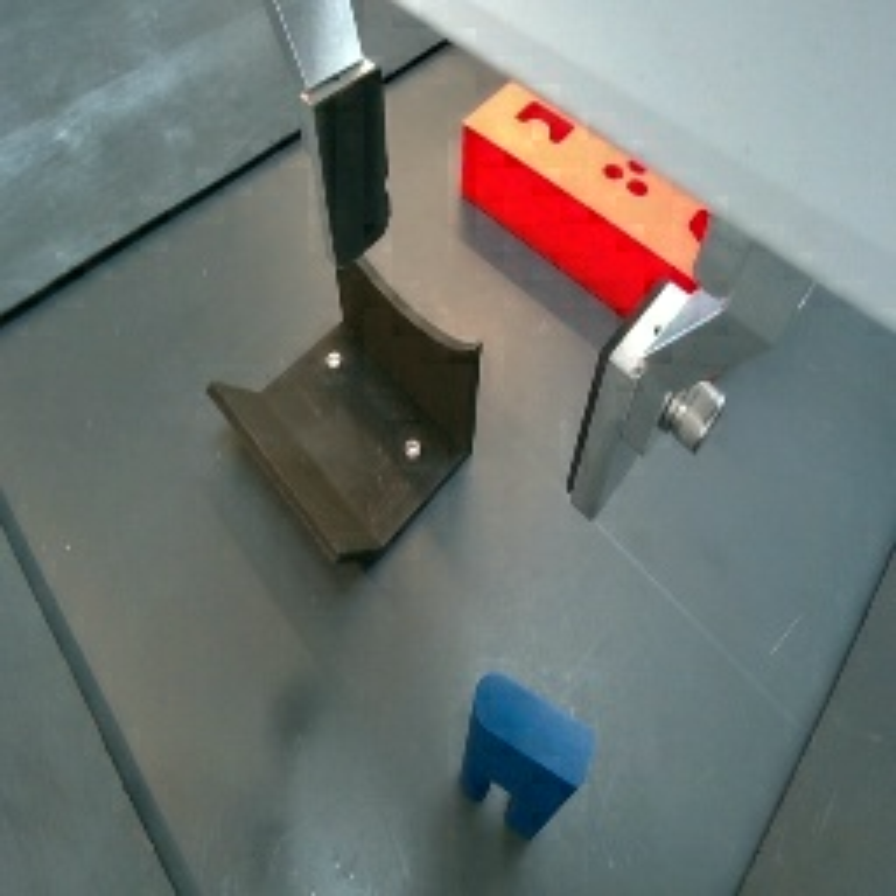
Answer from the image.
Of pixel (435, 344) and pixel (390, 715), pixel (390, 715) is lower.
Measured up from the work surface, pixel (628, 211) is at 2 inches.
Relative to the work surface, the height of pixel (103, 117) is 2 inches.
